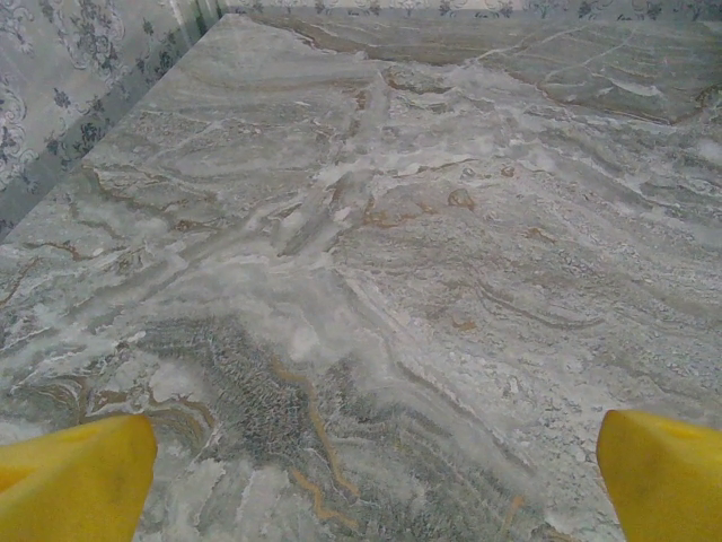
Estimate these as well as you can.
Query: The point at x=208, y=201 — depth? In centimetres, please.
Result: 24.4 centimetres
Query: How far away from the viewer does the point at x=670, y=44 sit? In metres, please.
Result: 0.310 metres
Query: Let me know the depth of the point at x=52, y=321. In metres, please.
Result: 0.200 metres
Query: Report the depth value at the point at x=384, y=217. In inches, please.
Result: 8.9 inches
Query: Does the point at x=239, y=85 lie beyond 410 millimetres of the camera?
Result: no
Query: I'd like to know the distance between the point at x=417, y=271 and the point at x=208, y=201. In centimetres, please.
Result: 12.5 centimetres
